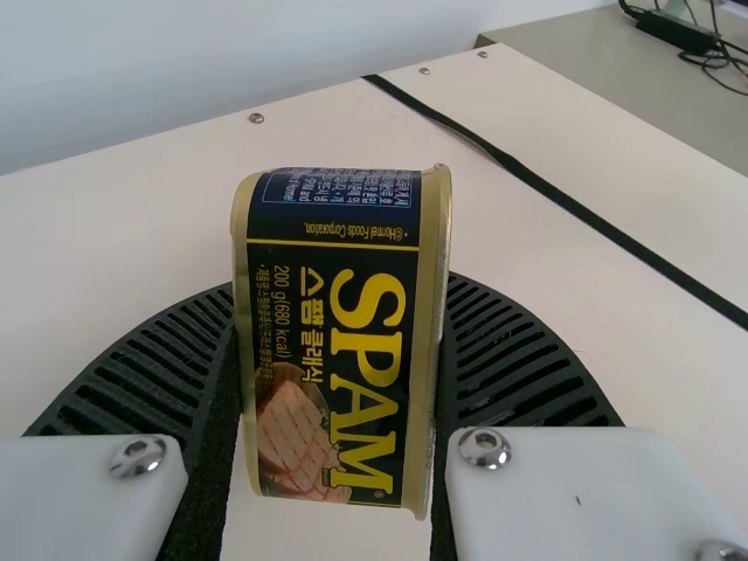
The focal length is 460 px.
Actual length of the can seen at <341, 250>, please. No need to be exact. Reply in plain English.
About 82 millimetres, I think.

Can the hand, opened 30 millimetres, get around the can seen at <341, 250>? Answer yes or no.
no

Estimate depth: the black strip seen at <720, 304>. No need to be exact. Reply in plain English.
Its depth is about 371 millimetres.

